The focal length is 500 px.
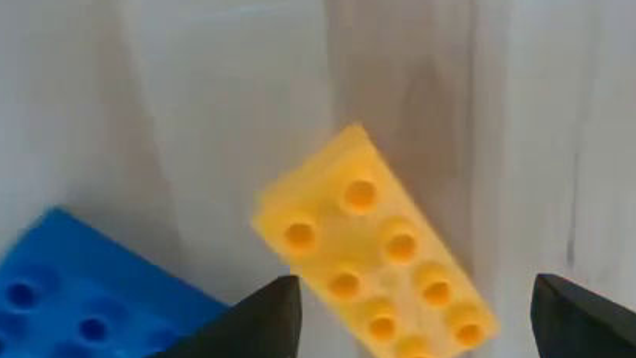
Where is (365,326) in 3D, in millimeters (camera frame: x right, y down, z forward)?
(12, 36, 119)

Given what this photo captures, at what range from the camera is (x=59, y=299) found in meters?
0.120

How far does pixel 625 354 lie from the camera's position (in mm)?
67

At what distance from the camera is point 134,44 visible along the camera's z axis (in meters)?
0.119

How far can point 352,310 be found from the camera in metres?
0.117

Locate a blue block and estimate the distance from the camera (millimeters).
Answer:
(72,302), 121 millimeters

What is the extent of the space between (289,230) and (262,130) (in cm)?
2.8

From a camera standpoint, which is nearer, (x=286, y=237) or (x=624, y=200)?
(x=286, y=237)

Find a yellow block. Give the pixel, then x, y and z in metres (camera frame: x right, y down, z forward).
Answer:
(376, 254), at (0.014, 0.017, 0.113)

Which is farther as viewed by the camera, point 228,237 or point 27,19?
point 228,237

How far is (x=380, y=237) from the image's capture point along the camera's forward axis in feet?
0.367

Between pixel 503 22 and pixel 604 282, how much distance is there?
89 mm

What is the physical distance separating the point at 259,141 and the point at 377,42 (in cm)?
3.8

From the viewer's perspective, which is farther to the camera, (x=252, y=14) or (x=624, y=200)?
(x=624, y=200)

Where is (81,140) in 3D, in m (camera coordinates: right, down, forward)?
(-0.056, -0.009, 0.126)

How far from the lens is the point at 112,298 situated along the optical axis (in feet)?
0.402

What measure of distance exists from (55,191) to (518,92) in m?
0.119

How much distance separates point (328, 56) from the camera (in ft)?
0.398

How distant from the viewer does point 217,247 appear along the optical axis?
0.451 ft
